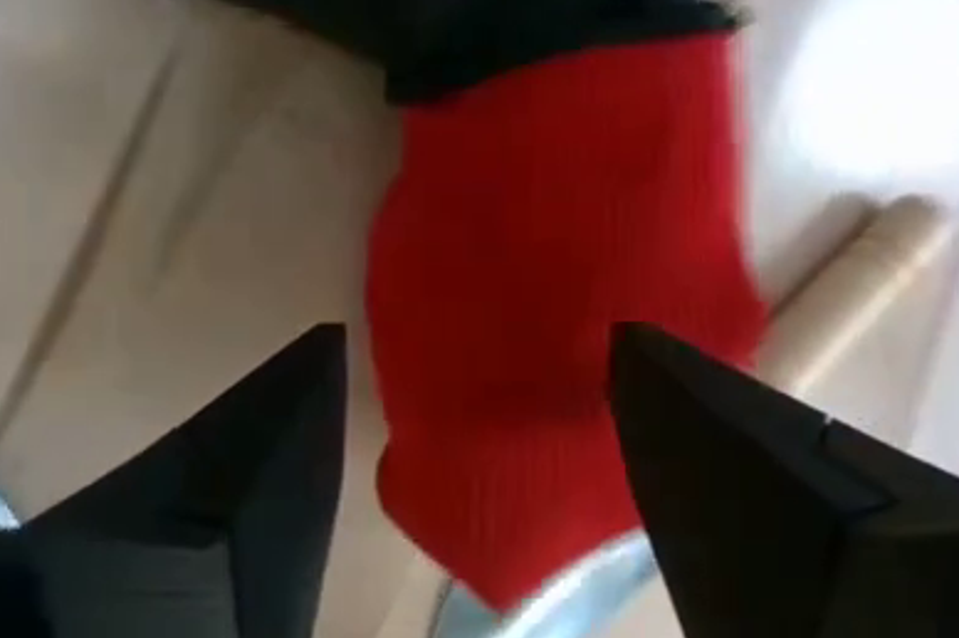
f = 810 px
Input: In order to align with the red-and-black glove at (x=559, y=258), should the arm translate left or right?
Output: right
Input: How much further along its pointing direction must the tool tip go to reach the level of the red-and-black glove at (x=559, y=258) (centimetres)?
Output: 1.7
